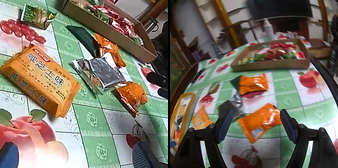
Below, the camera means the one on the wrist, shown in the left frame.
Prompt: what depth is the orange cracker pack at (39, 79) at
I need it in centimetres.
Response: around 23 centimetres

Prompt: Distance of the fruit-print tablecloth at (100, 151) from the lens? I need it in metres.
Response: around 0.25 metres

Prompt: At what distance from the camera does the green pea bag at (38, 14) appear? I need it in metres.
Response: around 0.32 metres

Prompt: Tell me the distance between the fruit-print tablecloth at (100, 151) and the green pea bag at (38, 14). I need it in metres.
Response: around 0.25 metres

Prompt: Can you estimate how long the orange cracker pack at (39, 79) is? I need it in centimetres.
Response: around 9 centimetres

